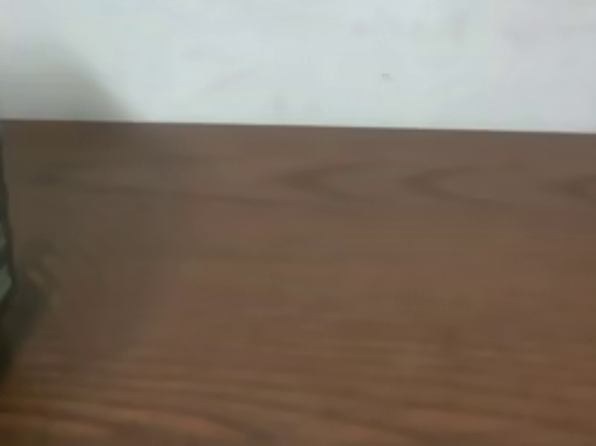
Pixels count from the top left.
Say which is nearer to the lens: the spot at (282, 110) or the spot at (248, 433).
spot at (248, 433)
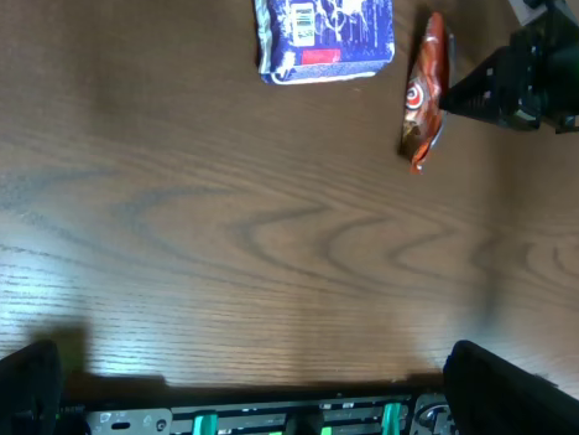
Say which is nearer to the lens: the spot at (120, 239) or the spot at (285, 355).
spot at (120, 239)
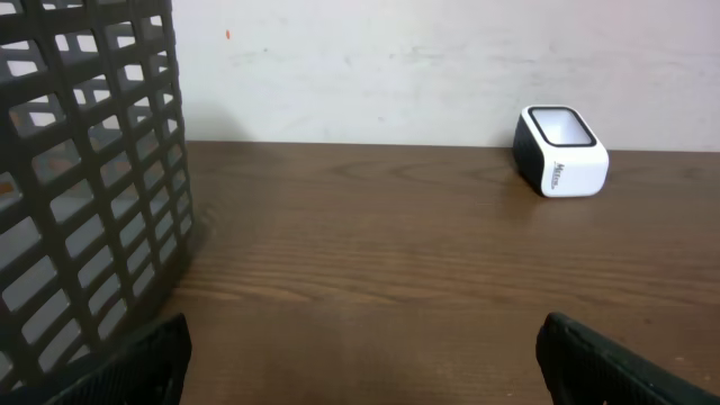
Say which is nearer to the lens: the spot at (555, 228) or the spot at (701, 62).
spot at (555, 228)
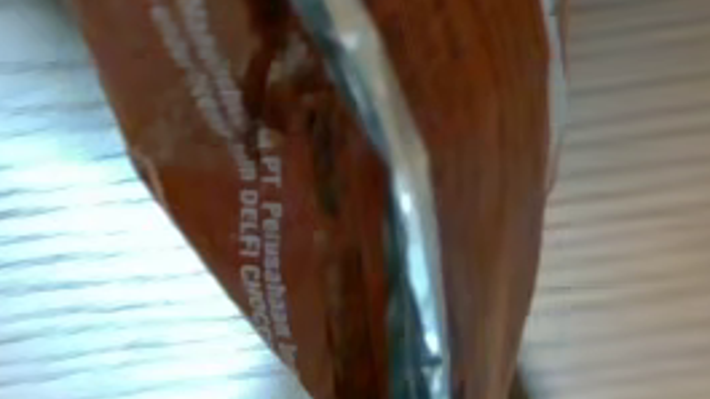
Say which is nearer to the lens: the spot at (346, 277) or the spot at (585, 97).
spot at (346, 277)
